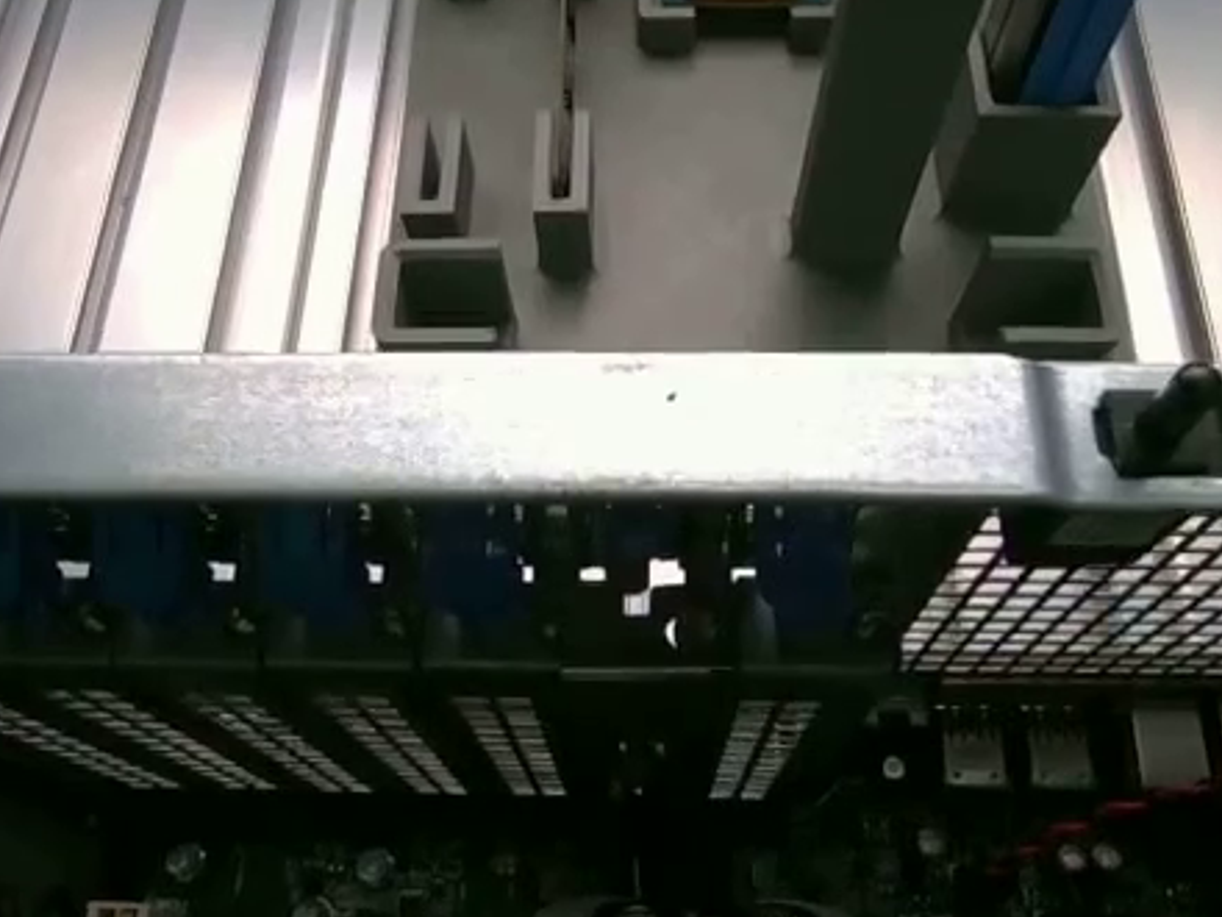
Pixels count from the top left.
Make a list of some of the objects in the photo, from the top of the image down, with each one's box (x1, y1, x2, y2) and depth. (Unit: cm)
blue plastic strip: [253, 506, 369, 634]; 13.4 cm
blue plastic strip: [753, 506, 853, 642]; 13.2 cm
blue plastic strip: [419, 506, 528, 634]; 13.4 cm
blue plastic strip: [92, 506, 211, 622]; 13.6 cm

